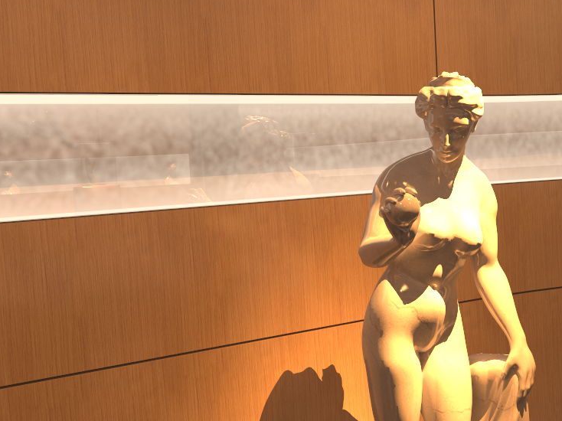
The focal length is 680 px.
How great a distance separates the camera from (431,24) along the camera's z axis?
290cm

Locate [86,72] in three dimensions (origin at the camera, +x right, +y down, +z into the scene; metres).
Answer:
(-0.64, -0.45, 2.24)

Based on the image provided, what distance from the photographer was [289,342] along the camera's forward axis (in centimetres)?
262

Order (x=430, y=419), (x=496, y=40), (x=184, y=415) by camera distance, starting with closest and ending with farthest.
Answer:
1. (x=430, y=419)
2. (x=184, y=415)
3. (x=496, y=40)

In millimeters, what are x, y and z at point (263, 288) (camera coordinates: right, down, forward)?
(-64, 292, 2565)

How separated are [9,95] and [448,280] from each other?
4.95 ft

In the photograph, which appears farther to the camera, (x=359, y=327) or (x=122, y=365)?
(x=359, y=327)

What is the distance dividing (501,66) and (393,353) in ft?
5.23

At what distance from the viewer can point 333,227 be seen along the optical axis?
2700mm

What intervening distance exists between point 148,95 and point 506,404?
5.18ft

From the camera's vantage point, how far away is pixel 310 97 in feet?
8.66

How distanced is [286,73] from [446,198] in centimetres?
83

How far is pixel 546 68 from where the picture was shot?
3146 millimetres

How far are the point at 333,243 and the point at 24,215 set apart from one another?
115 cm

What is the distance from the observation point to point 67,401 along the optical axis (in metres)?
2.25

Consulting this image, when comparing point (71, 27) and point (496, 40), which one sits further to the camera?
point (496, 40)

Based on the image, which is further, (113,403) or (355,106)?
(355,106)

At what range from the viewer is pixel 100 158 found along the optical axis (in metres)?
2.28

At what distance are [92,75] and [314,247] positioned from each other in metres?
1.04

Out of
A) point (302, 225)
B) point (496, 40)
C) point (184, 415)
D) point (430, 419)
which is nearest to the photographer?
point (430, 419)

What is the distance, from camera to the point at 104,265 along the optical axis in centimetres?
229

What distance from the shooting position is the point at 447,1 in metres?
2.93

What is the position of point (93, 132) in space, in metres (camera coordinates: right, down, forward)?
(-0.62, -0.26, 2.27)
